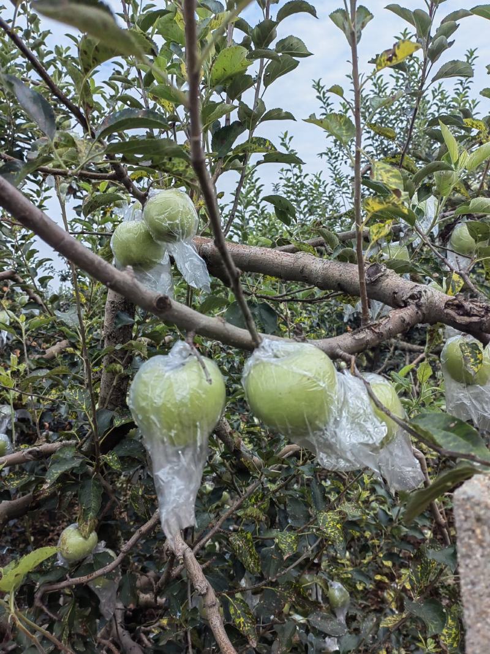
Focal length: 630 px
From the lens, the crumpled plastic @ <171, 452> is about 50.3 centimetres away.
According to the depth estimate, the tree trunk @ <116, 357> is 88.7 centimetres from the camera.
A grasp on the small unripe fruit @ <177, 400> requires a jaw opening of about 7.0 centimetres.
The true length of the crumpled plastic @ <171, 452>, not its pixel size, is 14.5 centimetres.
